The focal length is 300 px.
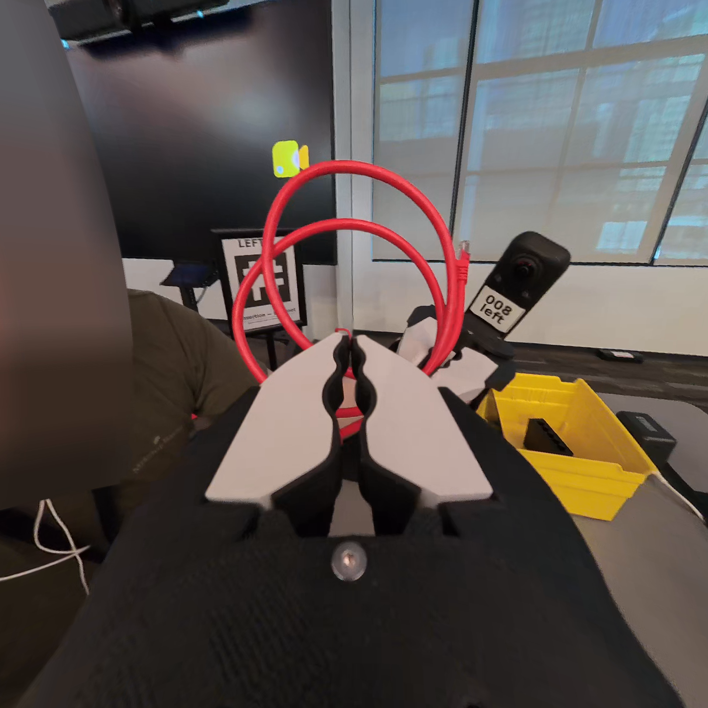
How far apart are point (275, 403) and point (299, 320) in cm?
92.1

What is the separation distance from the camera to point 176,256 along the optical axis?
166.0 centimetres

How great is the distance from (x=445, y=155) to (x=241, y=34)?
1789 millimetres

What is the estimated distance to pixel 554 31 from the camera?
79.88 inches

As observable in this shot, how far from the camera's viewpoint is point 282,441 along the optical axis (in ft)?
0.253

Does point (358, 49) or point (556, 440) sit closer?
point (556, 440)

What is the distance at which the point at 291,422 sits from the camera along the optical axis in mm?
83

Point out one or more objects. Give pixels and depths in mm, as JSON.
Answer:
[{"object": "yellow bin", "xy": [597, 471], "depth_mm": 345}, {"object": "black switch", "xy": [547, 437], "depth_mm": 450}, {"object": "small black box", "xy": [647, 433], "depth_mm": 447}]

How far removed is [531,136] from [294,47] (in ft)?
6.561

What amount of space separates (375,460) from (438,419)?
0.023 meters

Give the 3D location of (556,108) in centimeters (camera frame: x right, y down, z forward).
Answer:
(148.2, -179.6, 217.7)

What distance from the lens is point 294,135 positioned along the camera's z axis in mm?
1271

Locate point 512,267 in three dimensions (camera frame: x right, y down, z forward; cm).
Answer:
(12.6, -6.9, 23.7)

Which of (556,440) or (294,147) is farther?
(294,147)

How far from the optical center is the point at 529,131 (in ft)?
7.424

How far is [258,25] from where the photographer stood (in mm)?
1152

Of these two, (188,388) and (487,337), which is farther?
(188,388)

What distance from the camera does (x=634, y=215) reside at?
7.470 feet
